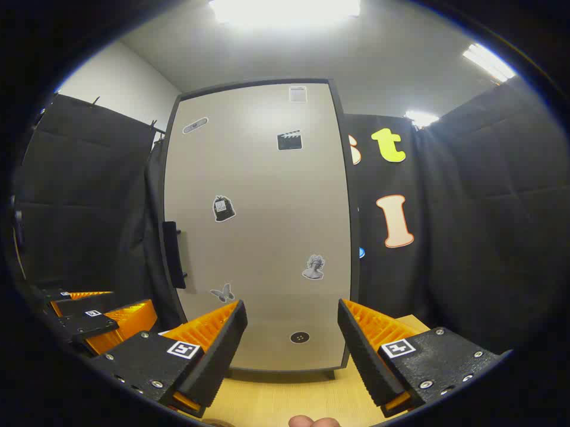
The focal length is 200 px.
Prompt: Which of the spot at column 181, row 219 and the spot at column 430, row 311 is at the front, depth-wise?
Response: the spot at column 181, row 219

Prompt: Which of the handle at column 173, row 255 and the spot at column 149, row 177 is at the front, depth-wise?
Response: the handle at column 173, row 255

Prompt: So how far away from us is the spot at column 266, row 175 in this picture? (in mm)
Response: 332 millimeters

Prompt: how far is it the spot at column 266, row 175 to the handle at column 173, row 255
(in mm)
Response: 244 millimeters

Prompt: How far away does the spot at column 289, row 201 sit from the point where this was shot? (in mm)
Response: 326 millimeters

